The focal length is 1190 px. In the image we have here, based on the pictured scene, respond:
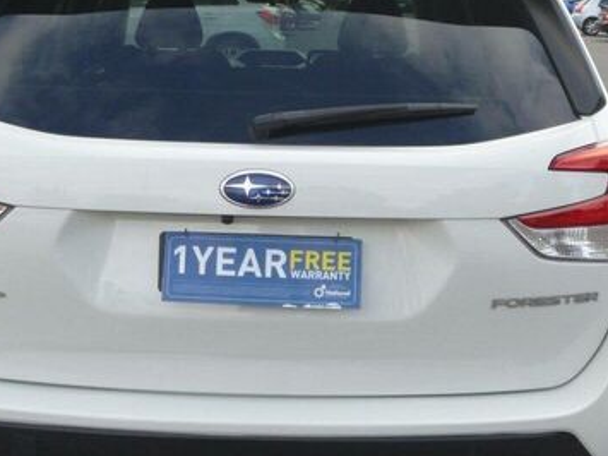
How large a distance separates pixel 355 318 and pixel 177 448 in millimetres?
473

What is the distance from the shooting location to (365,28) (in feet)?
9.15

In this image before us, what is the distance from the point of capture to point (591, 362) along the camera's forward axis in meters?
2.71

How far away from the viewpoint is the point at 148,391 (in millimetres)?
2584

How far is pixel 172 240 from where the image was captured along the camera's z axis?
2542mm

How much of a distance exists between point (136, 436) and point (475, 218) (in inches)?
34.1

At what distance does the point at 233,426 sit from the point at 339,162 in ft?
1.99

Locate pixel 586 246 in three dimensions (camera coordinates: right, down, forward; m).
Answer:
(0.63, 0.04, 2.66)

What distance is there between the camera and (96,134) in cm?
255

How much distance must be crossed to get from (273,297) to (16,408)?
0.61 metres

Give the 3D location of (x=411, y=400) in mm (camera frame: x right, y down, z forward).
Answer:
(236, 376, 2600)

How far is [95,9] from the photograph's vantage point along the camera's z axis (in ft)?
9.08

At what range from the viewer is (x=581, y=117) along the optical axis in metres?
2.72

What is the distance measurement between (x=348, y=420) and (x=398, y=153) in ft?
1.91

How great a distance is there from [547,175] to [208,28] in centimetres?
87

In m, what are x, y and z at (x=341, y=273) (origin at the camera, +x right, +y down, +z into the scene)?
(0.08, 0.10, 2.55)

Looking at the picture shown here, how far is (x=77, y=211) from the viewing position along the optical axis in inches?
99.9

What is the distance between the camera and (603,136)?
2.71 m
